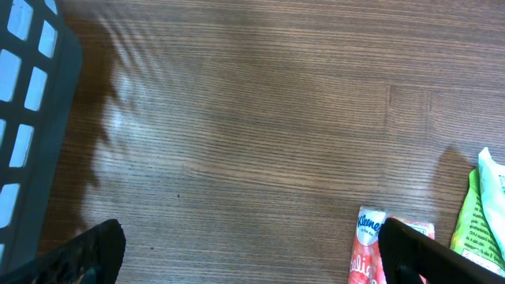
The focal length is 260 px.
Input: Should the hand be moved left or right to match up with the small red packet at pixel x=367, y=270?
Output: Right
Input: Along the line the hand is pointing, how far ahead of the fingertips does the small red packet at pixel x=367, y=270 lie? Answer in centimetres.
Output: About 4.6 cm
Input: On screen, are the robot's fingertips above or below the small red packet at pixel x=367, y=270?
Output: Above
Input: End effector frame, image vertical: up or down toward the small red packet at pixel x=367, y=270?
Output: Down
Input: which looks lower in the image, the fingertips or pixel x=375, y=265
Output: Pixel x=375, y=265
